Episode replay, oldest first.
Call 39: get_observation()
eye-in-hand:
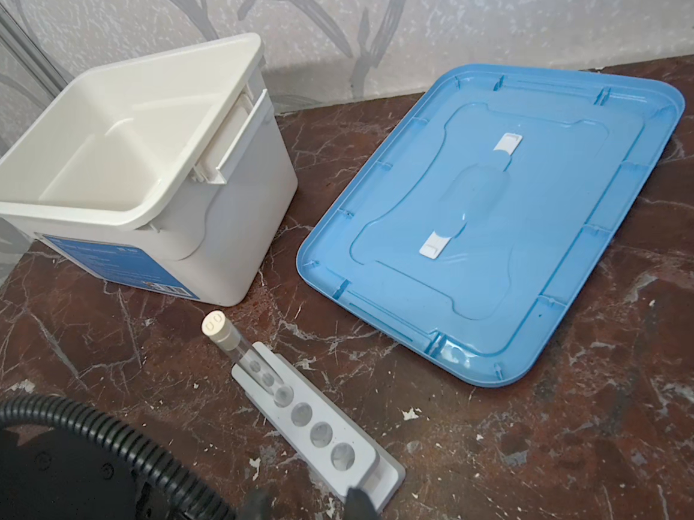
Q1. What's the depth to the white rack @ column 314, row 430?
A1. 0.295 m

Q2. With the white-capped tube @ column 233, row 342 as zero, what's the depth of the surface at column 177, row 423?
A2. 0.146 m

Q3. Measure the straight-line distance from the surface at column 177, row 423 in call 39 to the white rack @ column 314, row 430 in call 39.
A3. 0.173 m

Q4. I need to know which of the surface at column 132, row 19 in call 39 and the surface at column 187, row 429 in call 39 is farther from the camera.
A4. The surface at column 132, row 19 in call 39

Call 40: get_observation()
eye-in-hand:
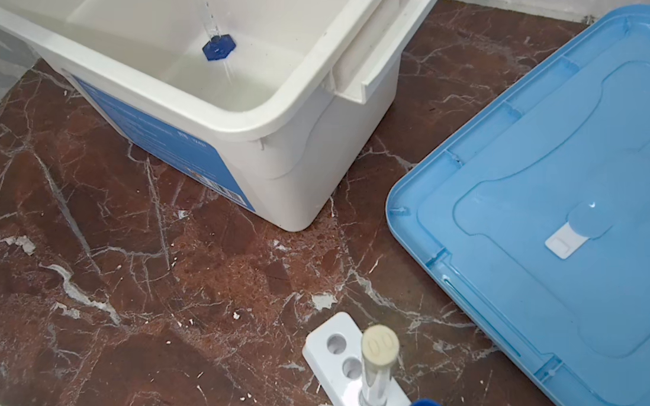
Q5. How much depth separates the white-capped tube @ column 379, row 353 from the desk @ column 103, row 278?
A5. 0.220 m

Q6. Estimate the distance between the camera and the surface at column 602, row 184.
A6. 0.355 m

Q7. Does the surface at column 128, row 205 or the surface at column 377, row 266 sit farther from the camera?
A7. The surface at column 128, row 205

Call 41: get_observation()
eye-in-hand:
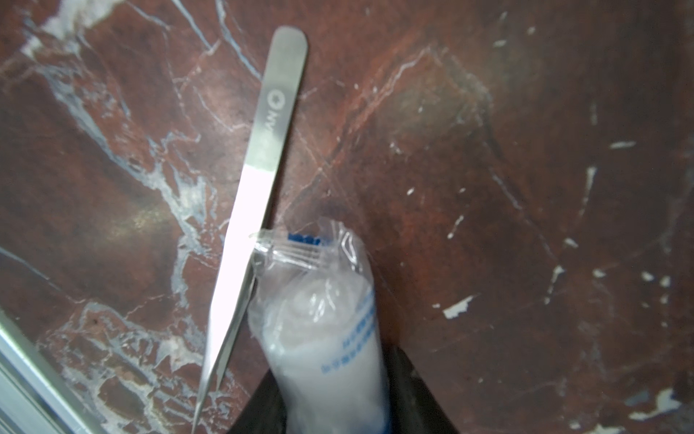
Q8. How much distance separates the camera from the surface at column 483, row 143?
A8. 0.073 m

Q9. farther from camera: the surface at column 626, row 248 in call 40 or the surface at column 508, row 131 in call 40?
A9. The surface at column 508, row 131 in call 40

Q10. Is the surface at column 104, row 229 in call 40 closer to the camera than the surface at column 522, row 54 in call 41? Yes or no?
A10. No

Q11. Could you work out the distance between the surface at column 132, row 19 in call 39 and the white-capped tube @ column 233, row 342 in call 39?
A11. 0.622 m

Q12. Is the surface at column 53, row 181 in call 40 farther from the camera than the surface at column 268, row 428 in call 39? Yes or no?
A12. Yes

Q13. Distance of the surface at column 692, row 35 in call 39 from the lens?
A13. 0.482 m

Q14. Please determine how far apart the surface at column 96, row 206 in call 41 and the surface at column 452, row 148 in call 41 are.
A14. 0.122 m

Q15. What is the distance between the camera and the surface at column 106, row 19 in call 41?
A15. 0.067 m

